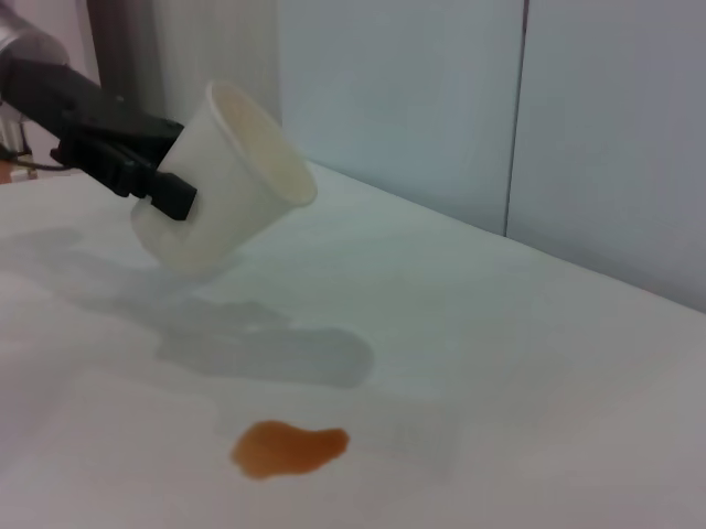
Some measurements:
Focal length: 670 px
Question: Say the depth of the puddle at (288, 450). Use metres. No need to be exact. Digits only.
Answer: 0.34

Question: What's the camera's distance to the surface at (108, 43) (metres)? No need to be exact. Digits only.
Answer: 1.82

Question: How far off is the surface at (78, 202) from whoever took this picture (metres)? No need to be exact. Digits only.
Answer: 0.72

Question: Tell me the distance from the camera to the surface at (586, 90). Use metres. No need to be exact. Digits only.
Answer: 0.55

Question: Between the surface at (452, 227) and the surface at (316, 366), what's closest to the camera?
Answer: surface at (316, 366)

